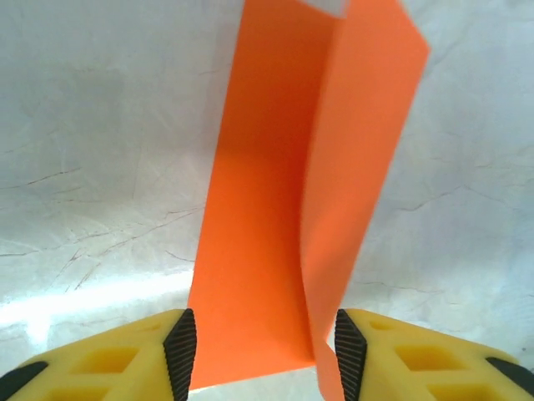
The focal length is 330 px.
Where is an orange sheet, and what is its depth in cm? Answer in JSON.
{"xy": [321, 88], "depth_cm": 15.5}
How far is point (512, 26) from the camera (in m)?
0.211
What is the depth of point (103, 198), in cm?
12.3
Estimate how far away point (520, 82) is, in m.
0.232
